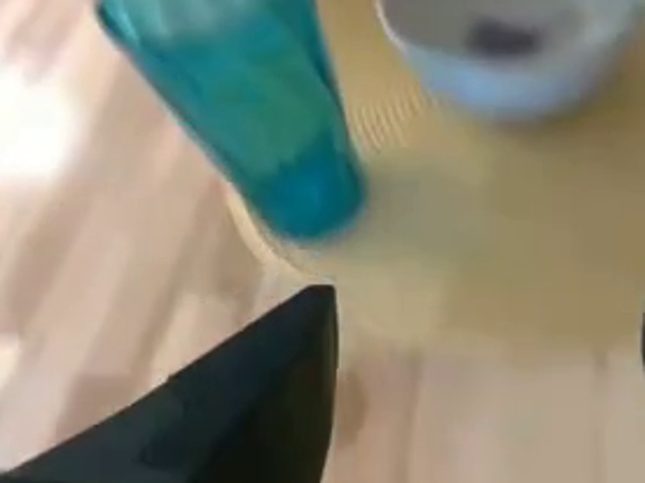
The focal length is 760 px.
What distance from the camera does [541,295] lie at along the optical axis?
0.371 meters

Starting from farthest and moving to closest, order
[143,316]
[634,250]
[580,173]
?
[143,316], [580,173], [634,250]

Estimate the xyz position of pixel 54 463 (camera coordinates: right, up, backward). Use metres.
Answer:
(-0.020, -0.017, -0.064)

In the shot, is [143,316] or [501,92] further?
[143,316]

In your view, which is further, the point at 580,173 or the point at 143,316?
the point at 143,316

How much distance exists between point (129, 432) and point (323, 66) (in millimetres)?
297

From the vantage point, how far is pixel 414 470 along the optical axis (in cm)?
34.3

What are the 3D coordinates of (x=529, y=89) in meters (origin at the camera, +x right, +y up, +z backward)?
(0.105, 0.077, -0.371)

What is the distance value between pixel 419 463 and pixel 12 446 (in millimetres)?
213

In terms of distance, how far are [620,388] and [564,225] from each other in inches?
3.74

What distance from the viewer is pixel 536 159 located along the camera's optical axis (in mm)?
420

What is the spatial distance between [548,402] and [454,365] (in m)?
0.049

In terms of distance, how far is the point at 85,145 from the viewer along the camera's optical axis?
21.39 inches

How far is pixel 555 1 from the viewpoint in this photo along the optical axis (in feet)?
1.451

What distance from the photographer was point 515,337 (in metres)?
0.363

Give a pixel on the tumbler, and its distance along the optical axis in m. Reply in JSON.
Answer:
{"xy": [244, 75], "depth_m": 0.320}

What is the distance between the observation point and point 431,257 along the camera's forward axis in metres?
0.403

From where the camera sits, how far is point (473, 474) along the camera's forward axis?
0.333 metres
